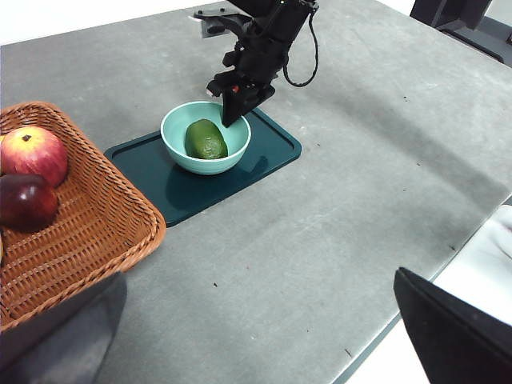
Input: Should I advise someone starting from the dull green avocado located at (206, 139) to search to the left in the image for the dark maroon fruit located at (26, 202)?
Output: yes
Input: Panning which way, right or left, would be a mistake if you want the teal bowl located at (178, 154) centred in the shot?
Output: right
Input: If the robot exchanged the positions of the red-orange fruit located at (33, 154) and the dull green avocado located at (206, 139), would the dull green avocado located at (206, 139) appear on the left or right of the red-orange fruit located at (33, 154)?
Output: left
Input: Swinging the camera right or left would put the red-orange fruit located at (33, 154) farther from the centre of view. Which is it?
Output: right
